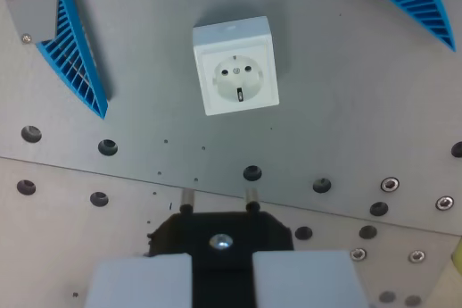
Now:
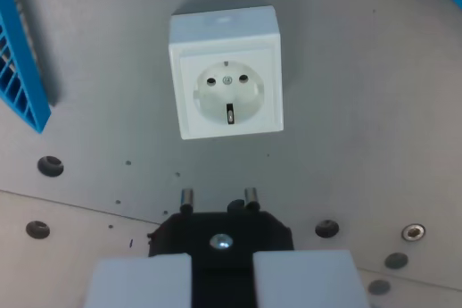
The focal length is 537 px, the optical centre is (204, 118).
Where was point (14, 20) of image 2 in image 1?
[82, 38]
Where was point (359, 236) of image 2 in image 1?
[347, 189]
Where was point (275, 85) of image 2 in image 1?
[270, 71]
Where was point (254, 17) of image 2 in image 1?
[253, 24]
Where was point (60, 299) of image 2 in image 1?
[116, 256]
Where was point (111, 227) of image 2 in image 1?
[154, 193]
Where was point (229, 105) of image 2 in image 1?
[239, 89]
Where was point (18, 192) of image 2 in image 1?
[83, 169]
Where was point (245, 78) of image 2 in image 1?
[249, 68]
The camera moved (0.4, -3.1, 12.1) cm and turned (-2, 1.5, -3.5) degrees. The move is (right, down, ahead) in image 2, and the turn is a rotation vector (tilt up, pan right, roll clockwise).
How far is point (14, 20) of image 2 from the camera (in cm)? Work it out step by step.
In image 1: (82, 38)
Lens distortion: small
Without the rotation = (82, 38) rotated by (2, -1.5, 3.5) degrees = (72, 10)
Disparity in x = 72 - 14 = 58 px
Pixels from centre = 72 - 204 = -132 px
Depth = (focal length * move right - pixels from centre * move ahead) / disparity = (537 * 0.4 - (-132) * 12.1) / 58 = (214.8 - (-1597.2)) / 58 = 1812 / 58 = 31.2 cm
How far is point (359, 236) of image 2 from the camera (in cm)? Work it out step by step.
In image 1: (347, 189)
Lens distortion: small
Without the rotation = (347, 189) rotated by (2, -1.5, 3.5) degrees = (328, 178)
Disparity in y = 178 - 236 = -58 px
Pixels from centre = 178 - 118 = 60 px
Depth = (focal length * move down - pixels from centre * move ahead) / disparity = (537 * (-3.1) - 60 * 12.1) / (-58) = (-1664.7 - 726) / (-58) = -2390.7 / (-58) = 41.2 cm
